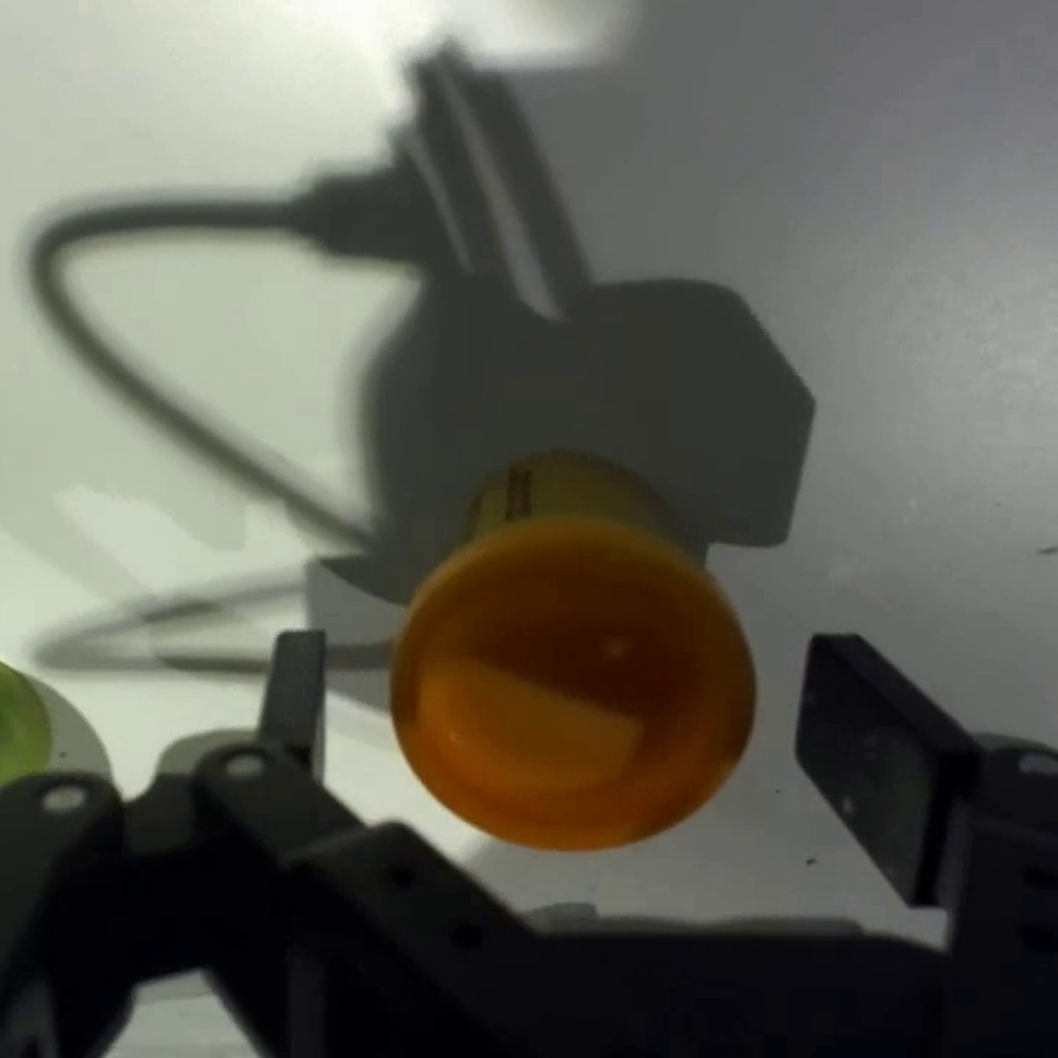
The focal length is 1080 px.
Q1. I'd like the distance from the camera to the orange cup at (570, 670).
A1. roughly 0.154 m

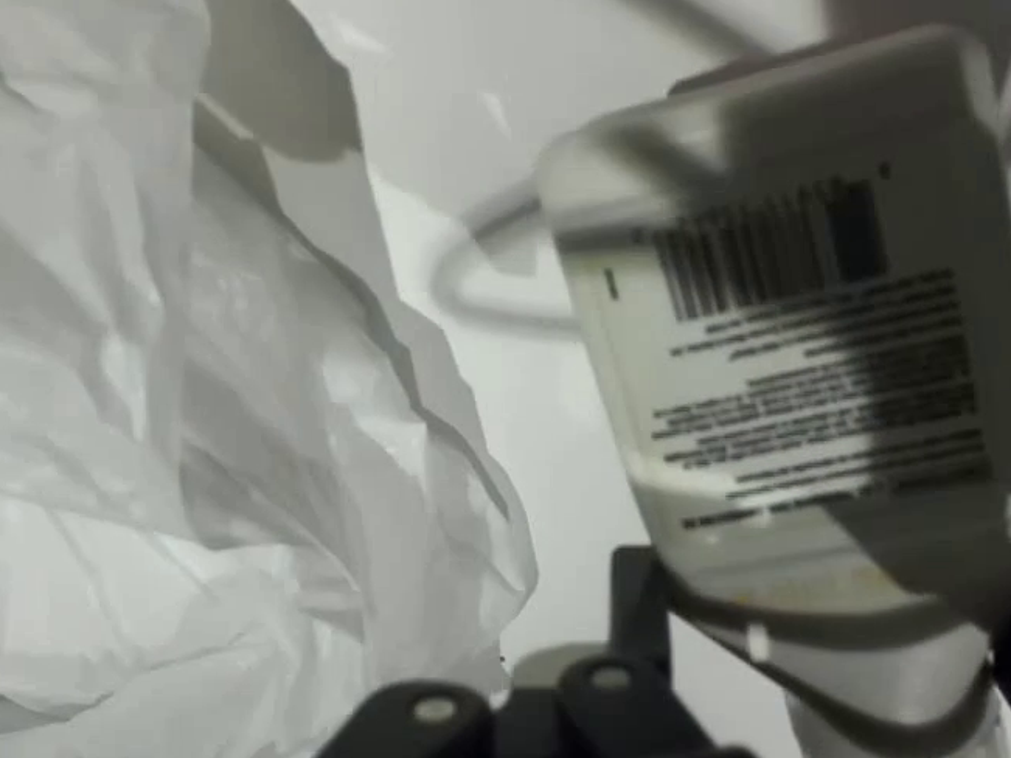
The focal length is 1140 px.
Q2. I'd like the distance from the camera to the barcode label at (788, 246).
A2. roughly 0.145 m

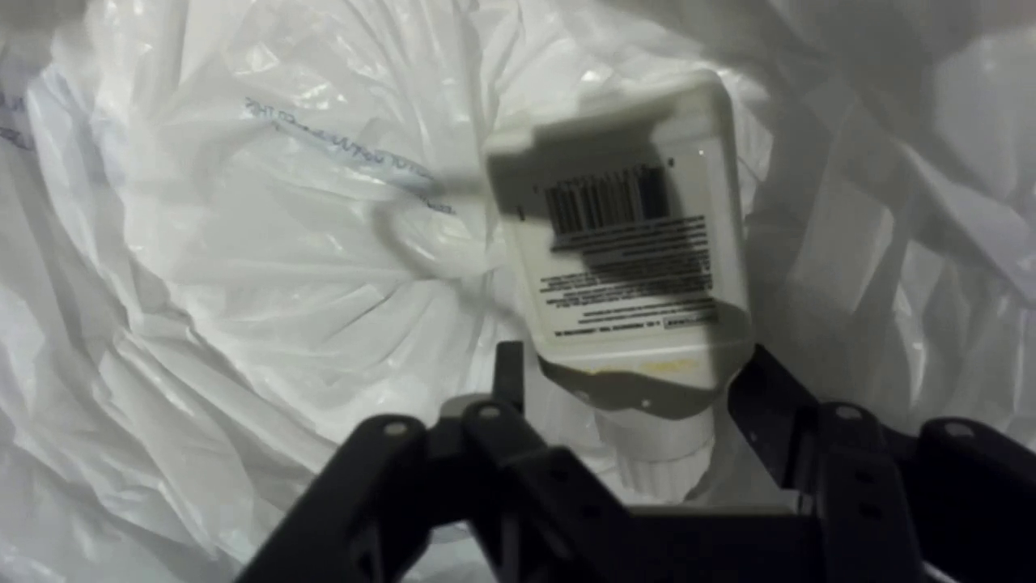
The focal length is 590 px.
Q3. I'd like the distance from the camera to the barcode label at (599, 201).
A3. roughly 0.128 m

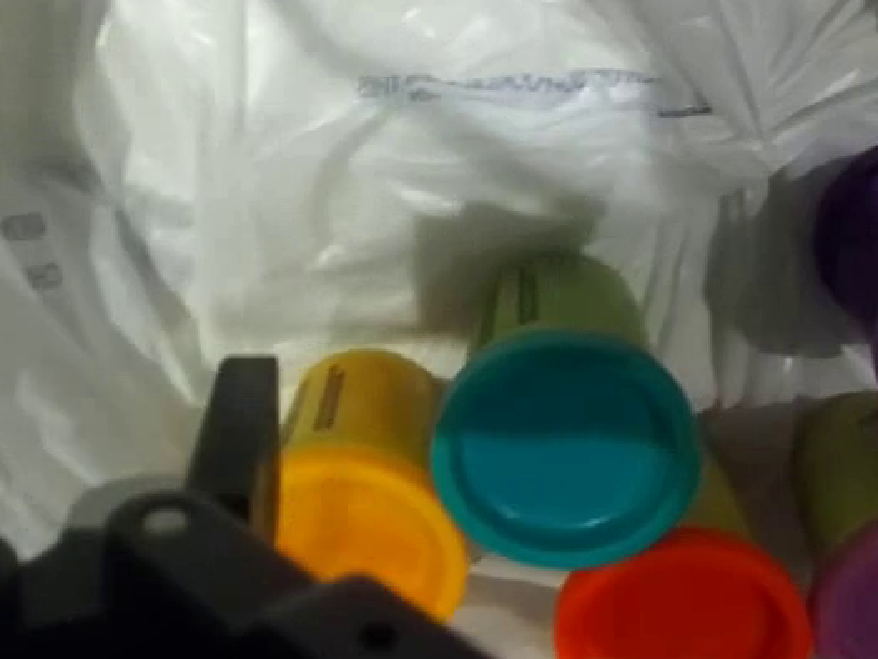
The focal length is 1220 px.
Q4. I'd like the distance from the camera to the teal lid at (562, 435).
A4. roughly 0.221 m

